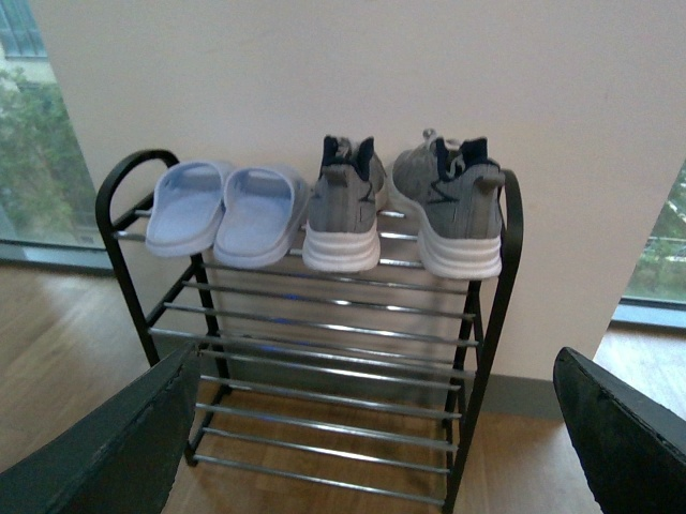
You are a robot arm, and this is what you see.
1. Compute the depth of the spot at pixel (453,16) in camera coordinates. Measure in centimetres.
About 46.4 centimetres.
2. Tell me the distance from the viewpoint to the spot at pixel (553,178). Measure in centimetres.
About 54.2 centimetres.
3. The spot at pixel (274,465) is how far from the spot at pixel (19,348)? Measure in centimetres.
About 89.0 centimetres.
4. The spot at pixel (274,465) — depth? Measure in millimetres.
About 872 millimetres.
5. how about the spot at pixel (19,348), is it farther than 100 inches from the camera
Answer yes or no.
No.
